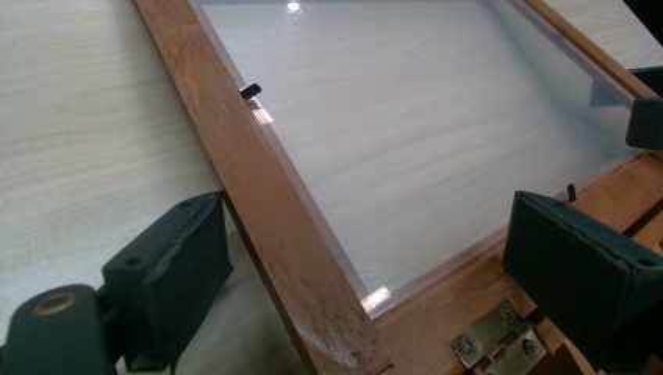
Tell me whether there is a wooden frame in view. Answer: Yes, there is.
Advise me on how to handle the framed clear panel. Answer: Hold it by the wooden edges and avoid pressing on the clear sheet.
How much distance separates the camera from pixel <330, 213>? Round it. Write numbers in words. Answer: five inches
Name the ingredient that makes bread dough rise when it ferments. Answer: Yeast.
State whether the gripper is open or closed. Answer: It is open.
